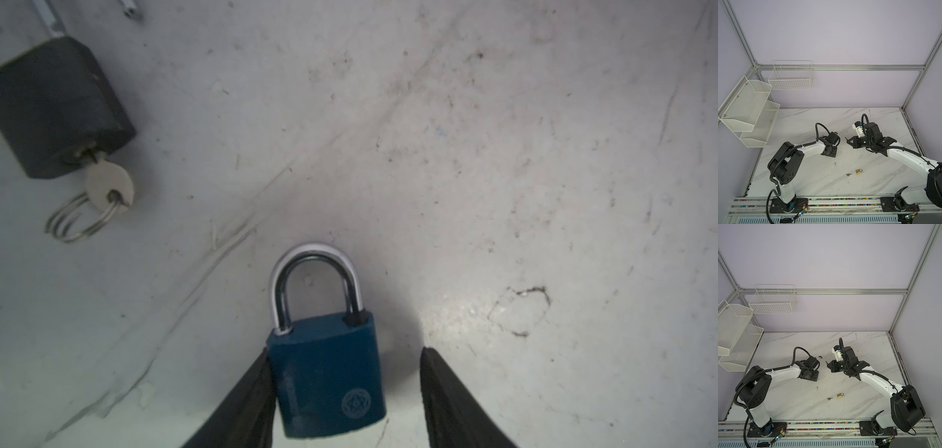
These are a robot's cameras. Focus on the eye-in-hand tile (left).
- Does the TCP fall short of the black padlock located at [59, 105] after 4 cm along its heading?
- No.
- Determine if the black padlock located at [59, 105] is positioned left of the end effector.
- Yes.
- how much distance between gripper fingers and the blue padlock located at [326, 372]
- 1.5 cm.
